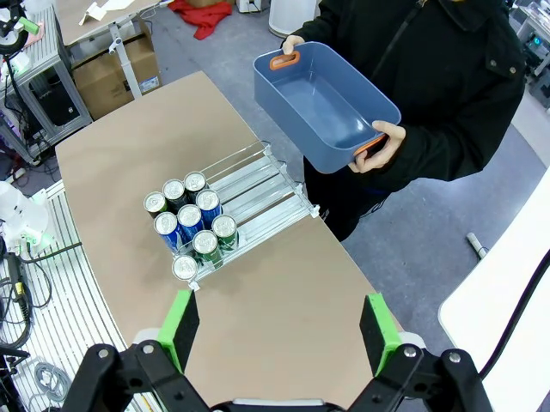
Query: Less than 1 m from the camera: is that where point (249,112) is?
Result: no
Query: What is the depth value of point (27,323)?
Result: 0.729 m
Query: Point (168,201) or point (428,48): which one is farther away from the camera?
Result: point (168,201)
Query: Tell me if point (191,369) is nearer to the camera than 0.44 m.
Result: no
